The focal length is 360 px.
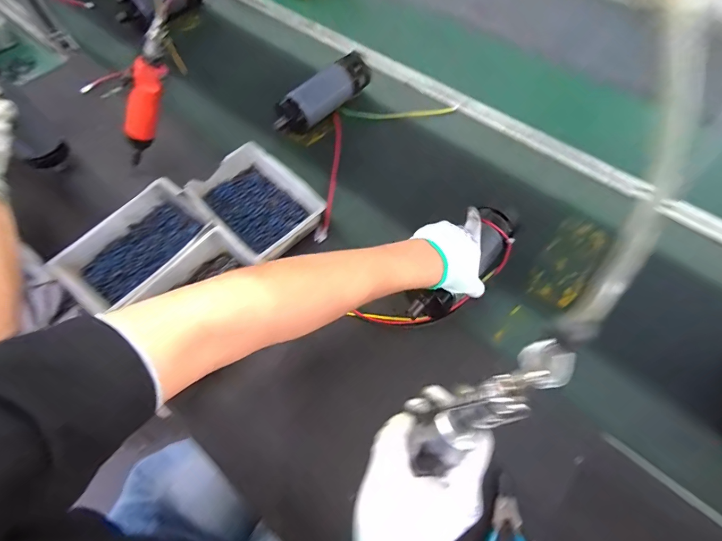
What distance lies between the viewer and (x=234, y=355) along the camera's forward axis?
327mm

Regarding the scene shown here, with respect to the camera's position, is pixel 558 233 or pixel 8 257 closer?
pixel 8 257

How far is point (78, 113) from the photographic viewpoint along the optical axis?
31.05 inches

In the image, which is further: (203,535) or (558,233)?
(558,233)

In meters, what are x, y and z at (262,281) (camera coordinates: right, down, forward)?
(-0.087, 0.010, 0.315)

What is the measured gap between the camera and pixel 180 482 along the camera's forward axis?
1.744ft

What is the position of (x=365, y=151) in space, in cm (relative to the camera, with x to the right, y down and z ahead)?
(0.8, -22.3, 67.4)

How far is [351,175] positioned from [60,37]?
0.795 metres

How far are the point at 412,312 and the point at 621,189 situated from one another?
0.483 meters

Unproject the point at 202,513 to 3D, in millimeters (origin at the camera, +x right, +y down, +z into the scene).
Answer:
(-224, 345, 509)

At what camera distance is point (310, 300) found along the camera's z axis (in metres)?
0.333

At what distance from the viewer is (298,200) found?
602mm

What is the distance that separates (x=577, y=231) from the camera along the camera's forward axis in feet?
2.008

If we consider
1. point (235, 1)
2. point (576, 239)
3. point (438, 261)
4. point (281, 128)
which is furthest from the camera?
point (235, 1)

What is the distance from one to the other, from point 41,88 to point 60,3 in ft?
1.154

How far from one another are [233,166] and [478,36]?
944mm

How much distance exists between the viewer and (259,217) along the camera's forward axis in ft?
1.954

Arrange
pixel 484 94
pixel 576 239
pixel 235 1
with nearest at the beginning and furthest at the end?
pixel 576 239 → pixel 235 1 → pixel 484 94

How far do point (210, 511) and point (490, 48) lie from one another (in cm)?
136.4

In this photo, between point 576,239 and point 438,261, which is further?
point 576,239

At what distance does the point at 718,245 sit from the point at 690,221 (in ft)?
0.220

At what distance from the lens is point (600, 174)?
67.2 cm

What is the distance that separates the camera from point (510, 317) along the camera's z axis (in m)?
0.530
